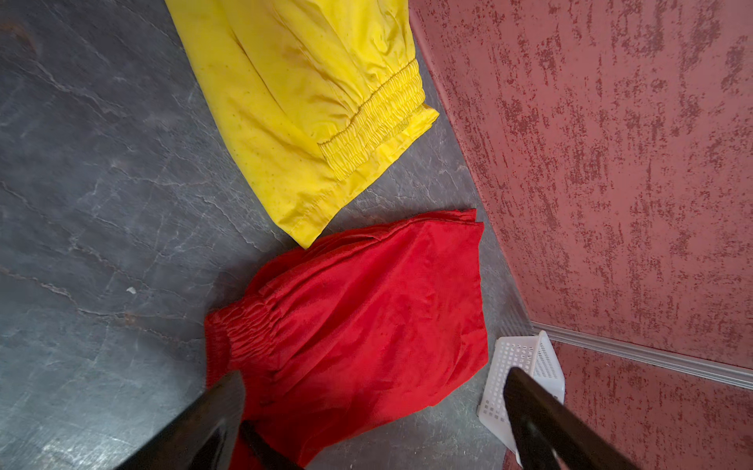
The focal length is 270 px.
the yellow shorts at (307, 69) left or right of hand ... Left.
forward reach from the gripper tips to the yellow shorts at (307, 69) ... 0.223 metres.
